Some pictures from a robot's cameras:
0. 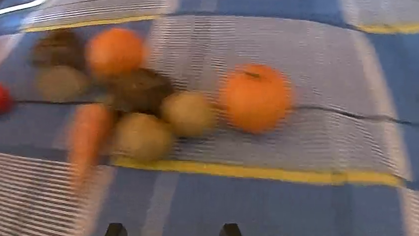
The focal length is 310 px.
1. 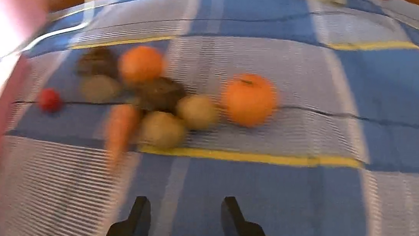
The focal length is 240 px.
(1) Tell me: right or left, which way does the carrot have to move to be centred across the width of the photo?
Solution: right
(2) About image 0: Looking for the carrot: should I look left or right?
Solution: left
